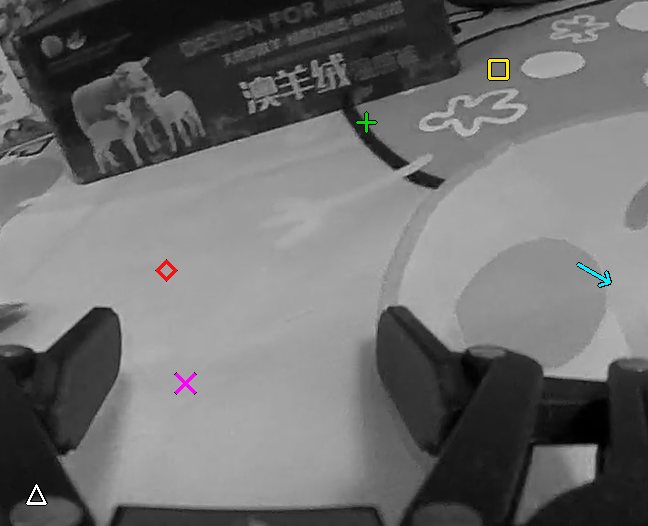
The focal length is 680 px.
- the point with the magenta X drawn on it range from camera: 185 mm
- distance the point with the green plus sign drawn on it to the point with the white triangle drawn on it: 238 mm
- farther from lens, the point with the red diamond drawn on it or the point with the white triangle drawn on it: the point with the red diamond drawn on it
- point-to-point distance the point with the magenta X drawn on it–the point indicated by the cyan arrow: 117 mm
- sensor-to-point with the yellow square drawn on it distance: 281 mm
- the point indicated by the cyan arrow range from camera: 166 mm
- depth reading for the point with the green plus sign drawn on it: 280 mm
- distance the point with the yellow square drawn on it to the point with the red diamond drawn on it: 165 mm
